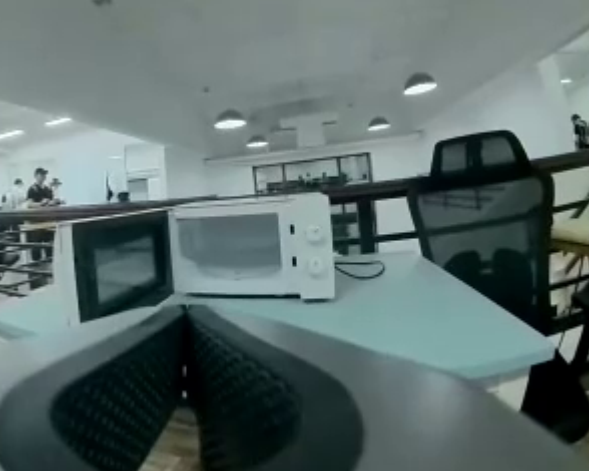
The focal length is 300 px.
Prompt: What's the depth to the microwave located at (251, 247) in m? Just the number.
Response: 0.88

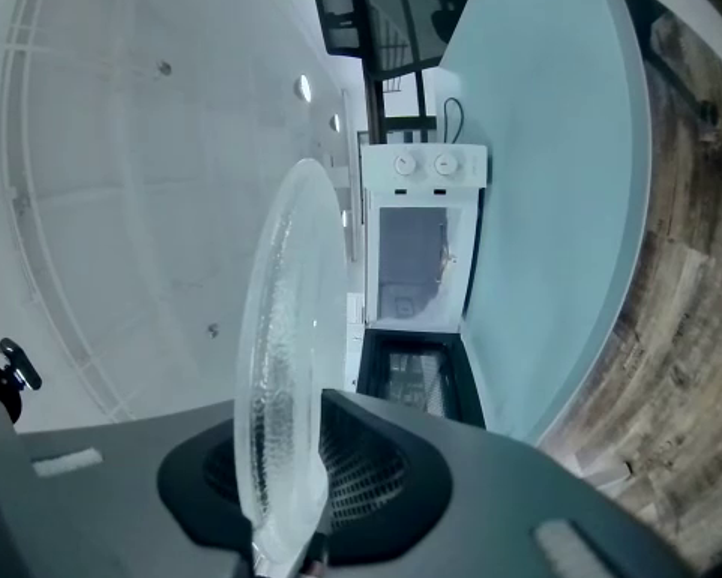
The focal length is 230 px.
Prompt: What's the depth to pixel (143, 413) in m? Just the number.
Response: 1.75

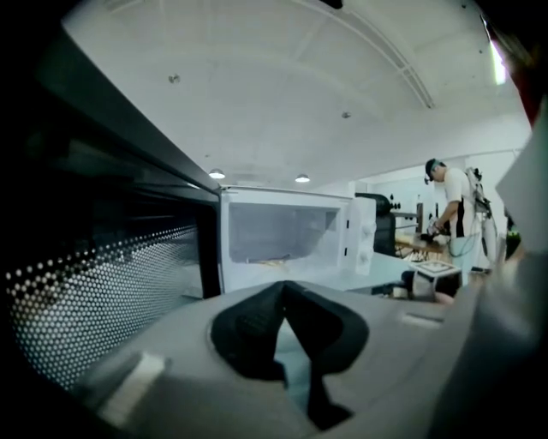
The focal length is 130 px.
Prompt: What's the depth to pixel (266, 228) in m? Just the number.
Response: 0.58

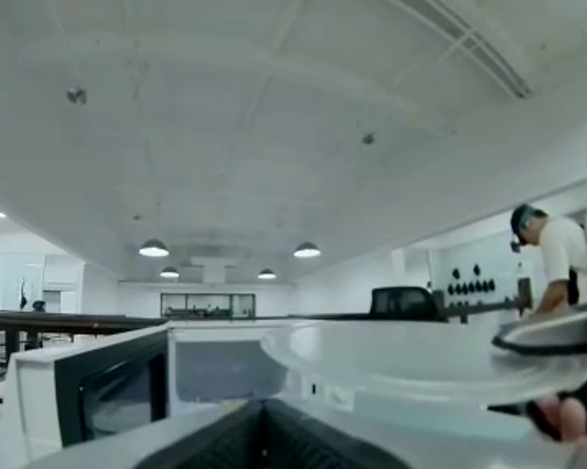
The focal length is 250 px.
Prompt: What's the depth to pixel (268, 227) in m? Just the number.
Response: 5.33

